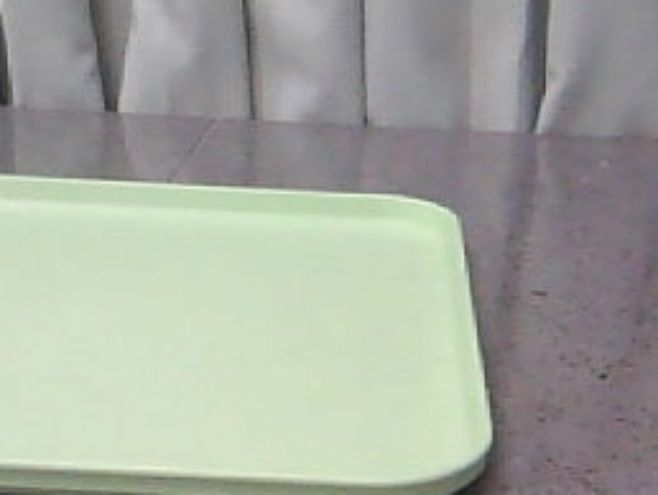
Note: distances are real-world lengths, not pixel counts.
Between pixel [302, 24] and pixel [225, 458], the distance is 43.5 centimeters.
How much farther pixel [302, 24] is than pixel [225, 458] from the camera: 39.3 centimeters.
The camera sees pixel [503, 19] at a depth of 72.3 centimeters.
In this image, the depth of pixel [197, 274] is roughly 48.4 centimeters.
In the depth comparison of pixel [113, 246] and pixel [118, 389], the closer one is pixel [118, 389].
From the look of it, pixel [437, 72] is 74.0 centimeters from the camera.
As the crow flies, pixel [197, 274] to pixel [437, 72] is 30.1 centimeters.
